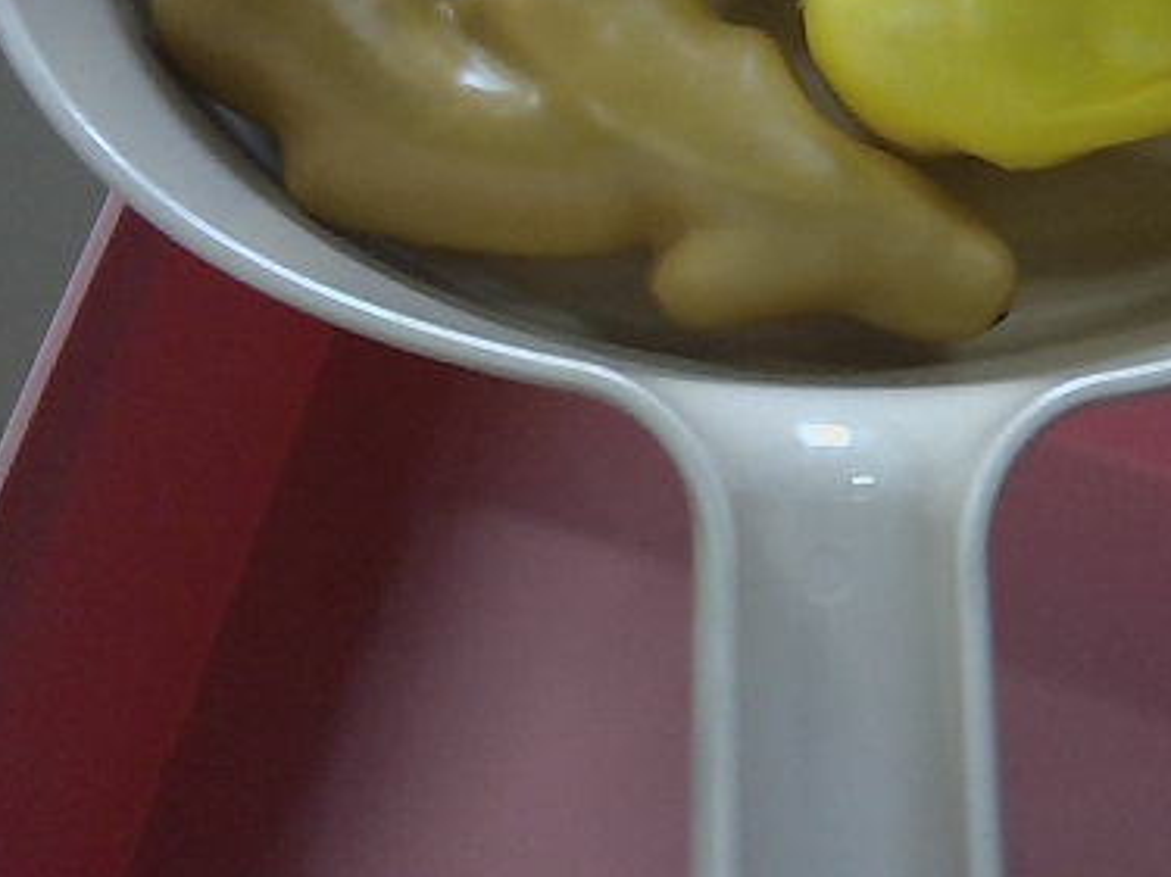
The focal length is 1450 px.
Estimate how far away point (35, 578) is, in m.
0.270
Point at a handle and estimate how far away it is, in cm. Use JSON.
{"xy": [847, 875], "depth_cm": 12.6}
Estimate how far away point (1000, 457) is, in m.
0.139
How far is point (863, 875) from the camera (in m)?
0.126
